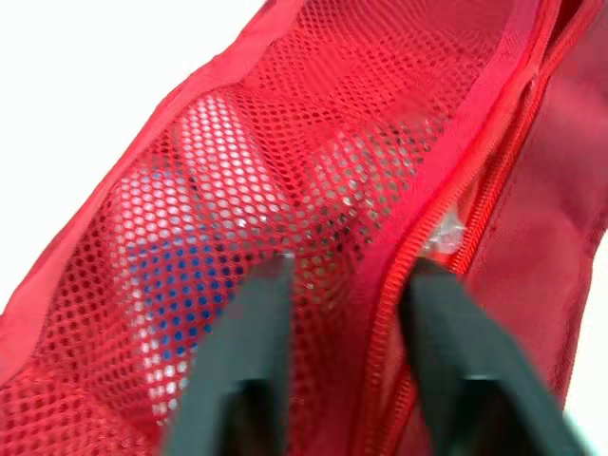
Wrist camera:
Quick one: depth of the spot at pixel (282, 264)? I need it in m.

0.089 m.

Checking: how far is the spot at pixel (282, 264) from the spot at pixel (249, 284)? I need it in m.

It's about 0.012 m.

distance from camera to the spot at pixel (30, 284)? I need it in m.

0.117 m.

